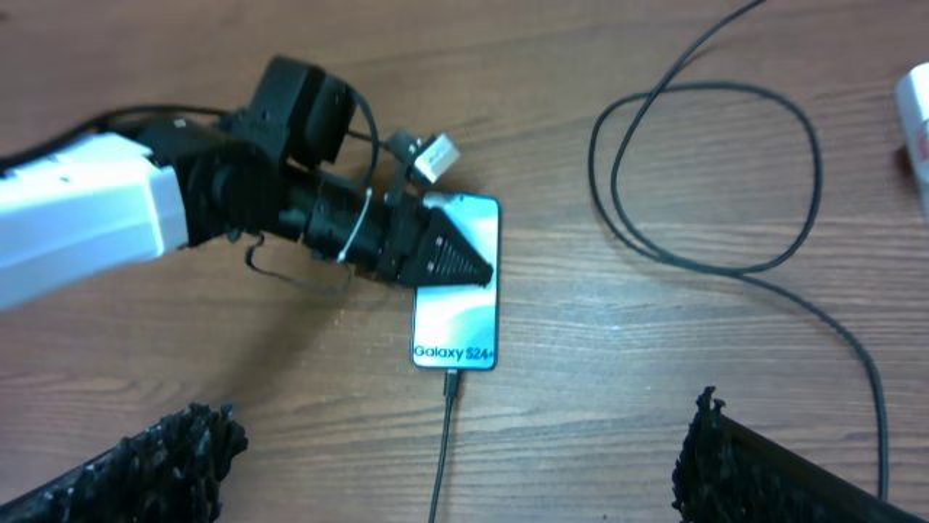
**Question:** State the distance between the gripper fingertips and the phone. I need it in mm. Just the number.
**Answer:** 328

